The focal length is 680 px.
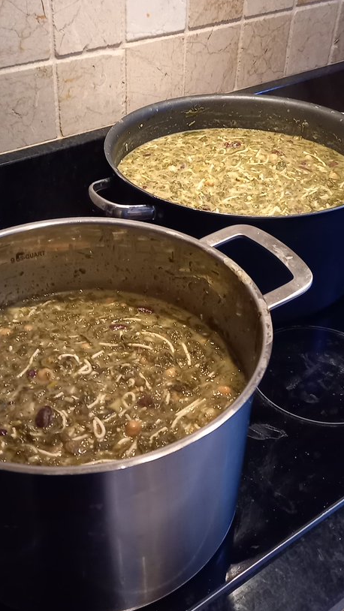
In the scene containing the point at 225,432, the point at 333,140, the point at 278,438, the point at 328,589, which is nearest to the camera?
the point at 225,432

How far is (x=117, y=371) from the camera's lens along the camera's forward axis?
2.51 ft

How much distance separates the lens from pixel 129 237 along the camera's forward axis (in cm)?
80

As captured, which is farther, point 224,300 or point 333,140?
point 333,140

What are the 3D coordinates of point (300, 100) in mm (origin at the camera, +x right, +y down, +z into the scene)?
(254, -408, 1350)

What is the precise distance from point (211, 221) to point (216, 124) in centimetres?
45

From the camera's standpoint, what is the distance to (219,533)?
0.65 m

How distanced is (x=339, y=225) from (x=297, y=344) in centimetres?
18

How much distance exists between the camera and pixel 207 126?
1254mm

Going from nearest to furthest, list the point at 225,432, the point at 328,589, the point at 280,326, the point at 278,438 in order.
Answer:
the point at 225,432, the point at 328,589, the point at 278,438, the point at 280,326

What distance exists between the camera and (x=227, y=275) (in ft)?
2.35

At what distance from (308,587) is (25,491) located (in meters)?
0.32

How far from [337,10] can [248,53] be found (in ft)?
0.85

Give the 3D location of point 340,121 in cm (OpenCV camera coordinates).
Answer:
(30, -32, 120)

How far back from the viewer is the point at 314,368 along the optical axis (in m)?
0.92

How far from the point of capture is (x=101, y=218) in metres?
0.79

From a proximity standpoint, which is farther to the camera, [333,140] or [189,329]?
[333,140]

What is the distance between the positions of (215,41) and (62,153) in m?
0.38

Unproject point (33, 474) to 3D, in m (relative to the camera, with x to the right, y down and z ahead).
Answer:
(-0.10, 0.12, 0.48)

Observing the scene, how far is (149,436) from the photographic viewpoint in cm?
67

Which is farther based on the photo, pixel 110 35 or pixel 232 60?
pixel 232 60

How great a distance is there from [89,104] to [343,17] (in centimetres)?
66

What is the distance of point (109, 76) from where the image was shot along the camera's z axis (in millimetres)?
1117
